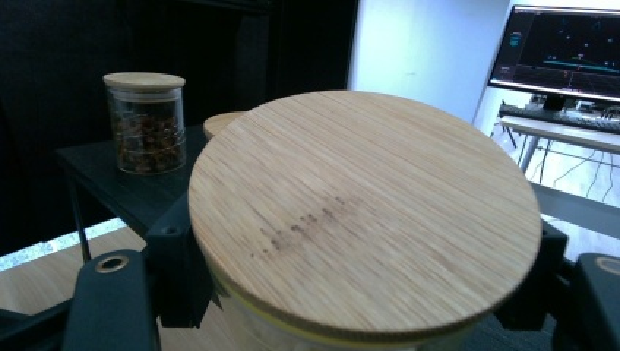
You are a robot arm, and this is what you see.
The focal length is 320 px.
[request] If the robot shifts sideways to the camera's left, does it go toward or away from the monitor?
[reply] away from
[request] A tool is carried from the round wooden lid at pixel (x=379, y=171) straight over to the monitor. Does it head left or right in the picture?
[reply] right
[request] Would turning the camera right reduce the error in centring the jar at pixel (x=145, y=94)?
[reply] no
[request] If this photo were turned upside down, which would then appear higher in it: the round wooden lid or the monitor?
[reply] the round wooden lid
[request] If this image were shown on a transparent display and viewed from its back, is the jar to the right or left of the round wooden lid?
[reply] right
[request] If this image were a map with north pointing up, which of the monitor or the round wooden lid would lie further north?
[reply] the monitor
